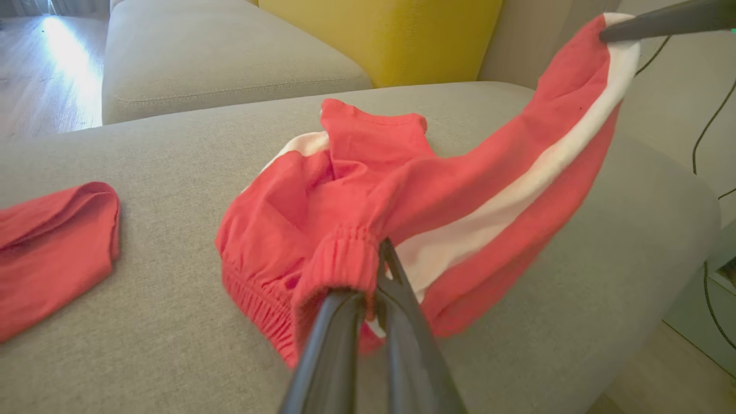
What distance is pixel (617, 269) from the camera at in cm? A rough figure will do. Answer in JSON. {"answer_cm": 26}
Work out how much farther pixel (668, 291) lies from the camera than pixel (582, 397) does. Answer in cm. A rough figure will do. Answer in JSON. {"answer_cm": 7}
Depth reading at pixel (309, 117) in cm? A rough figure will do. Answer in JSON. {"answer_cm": 37}
